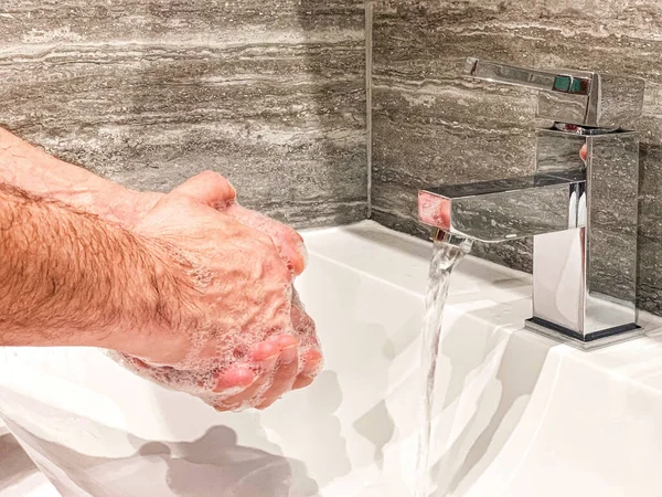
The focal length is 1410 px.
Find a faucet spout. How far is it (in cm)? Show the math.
Location: (506, 207)
Opposite edges: (418, 213), (584, 200)
Span in the image = √((584 − 418)² + (213 − 200)²) = 167 px
Actual span ≈ 9.5 cm
Distance = focal length × actual span / span in the image = 1410 × 9.5 / 167 = 80.2 cm
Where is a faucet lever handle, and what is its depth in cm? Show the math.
Location: (570, 93)
Opposite edges: (465, 69), (641, 108)
Span in the image = √((641 − 465)² + (108 − 69)²) = 180 px
Actual span ≈ 10.3 cm
Distance = focal length × actual span / span in the image = 1410 × 10.3 / 180 = 80.7 cm
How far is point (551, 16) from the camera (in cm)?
91.9
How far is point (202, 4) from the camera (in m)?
1.04
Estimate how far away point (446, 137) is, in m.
1.04
